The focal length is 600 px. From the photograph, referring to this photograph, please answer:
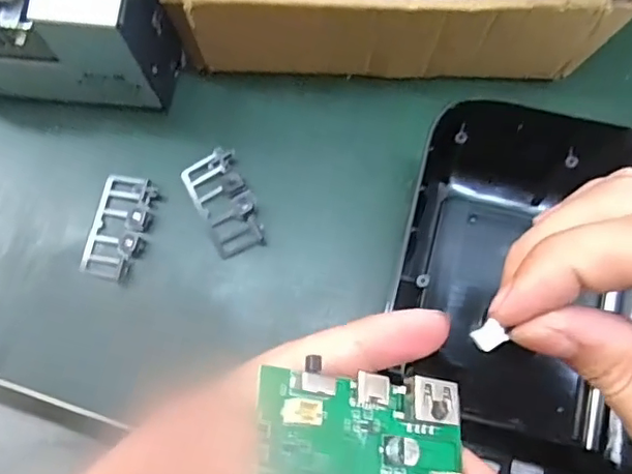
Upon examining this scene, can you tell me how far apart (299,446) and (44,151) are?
0.244 metres

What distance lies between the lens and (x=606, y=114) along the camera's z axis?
1.000 ft

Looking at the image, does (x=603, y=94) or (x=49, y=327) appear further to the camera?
(x=603, y=94)

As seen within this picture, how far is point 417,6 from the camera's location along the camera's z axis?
0.252 m

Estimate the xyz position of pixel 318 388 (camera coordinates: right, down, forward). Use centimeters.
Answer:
(0.0, 3.3, 13.0)

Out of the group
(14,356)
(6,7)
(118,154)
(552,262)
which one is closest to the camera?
(552,262)

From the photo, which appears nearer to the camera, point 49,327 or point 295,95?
point 49,327

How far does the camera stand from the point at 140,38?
0.267 metres

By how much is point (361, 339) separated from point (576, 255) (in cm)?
5.8

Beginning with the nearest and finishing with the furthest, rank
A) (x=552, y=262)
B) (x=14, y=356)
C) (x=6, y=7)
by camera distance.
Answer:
(x=552, y=262) < (x=6, y=7) < (x=14, y=356)

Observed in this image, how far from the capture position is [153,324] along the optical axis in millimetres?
284

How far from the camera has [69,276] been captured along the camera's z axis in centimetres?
29.0

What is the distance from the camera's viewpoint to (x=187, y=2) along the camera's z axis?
10.06 inches

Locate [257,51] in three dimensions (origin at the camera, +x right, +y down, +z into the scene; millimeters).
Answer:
(-30, -95, 303)

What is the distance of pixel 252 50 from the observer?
0.994ft

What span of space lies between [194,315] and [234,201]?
0.059m

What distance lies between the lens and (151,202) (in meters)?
0.298

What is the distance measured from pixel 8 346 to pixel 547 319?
0.247 metres

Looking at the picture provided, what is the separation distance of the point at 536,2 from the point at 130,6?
0.172 metres

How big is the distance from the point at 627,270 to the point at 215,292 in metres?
0.199

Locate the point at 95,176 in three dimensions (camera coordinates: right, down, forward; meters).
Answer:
(-0.113, -0.031, 0.304)

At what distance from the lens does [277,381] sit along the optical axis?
0.131 m

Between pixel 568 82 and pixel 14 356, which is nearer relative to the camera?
pixel 14 356
